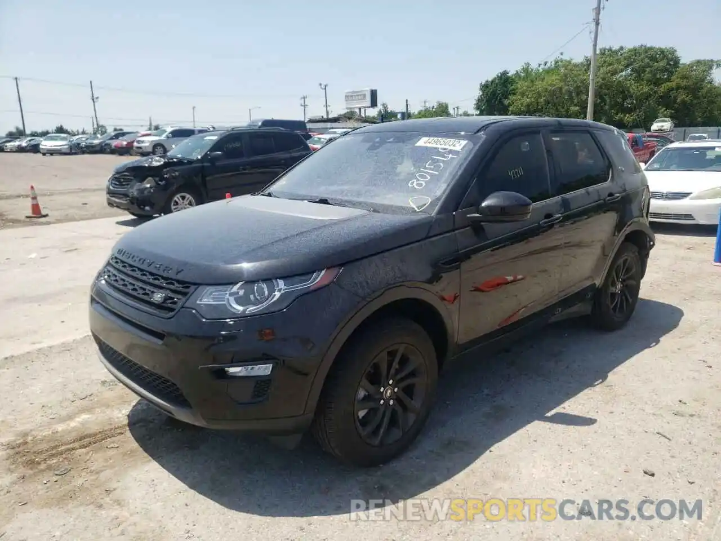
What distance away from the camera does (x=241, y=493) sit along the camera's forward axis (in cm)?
287

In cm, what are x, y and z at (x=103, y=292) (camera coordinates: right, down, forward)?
(-140, 12, 312)

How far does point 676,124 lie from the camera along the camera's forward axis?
53312 mm

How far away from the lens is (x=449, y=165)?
3.56m

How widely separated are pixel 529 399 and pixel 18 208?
13267mm

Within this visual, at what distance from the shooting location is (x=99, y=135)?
45031 mm

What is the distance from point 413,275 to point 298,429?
0.98 meters

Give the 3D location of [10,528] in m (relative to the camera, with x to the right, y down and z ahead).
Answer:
(-1.60, 1.18, 2.62)

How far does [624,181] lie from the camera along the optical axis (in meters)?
4.96

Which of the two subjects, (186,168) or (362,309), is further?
(186,168)

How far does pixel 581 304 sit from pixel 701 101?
58184 millimetres

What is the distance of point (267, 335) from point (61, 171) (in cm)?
2597

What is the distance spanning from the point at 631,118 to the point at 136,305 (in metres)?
55.0

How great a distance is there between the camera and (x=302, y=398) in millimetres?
2637

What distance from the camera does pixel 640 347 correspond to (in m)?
4.80

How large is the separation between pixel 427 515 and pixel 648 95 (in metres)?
56.2

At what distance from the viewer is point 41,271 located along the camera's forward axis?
278 inches

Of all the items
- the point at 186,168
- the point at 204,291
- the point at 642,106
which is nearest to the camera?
the point at 204,291

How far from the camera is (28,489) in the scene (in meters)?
2.88

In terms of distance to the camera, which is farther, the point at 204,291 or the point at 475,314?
the point at 475,314

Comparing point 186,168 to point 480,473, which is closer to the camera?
point 480,473

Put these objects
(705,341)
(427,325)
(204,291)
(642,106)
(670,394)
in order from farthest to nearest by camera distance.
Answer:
(642,106), (705,341), (670,394), (427,325), (204,291)

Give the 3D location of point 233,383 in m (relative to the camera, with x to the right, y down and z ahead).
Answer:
(-0.57, 0.50, 2.56)
